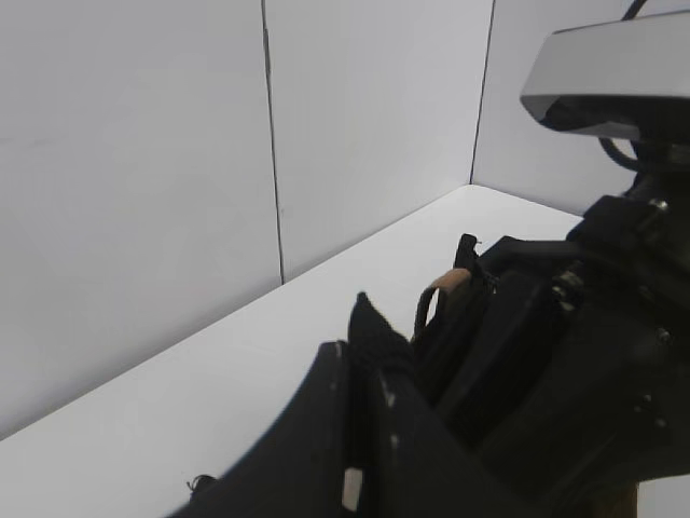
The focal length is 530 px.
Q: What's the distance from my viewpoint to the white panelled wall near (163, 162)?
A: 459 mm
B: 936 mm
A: A
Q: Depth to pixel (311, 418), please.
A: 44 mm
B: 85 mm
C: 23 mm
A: B
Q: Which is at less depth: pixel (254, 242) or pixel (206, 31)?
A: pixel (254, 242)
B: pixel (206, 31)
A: B
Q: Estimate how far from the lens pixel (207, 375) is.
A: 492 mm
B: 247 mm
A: A
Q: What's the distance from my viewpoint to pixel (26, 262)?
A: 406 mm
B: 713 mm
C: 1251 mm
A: A
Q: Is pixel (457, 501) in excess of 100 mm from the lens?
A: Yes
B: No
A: B
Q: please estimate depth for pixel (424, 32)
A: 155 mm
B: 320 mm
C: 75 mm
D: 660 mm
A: D
